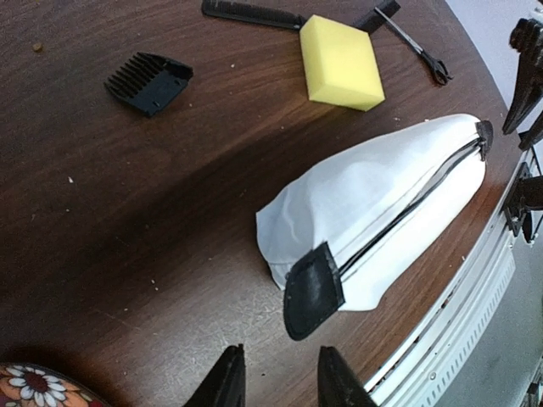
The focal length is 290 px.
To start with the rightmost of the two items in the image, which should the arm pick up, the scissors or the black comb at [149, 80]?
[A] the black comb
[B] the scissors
B
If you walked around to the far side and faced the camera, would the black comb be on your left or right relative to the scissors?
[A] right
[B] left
A
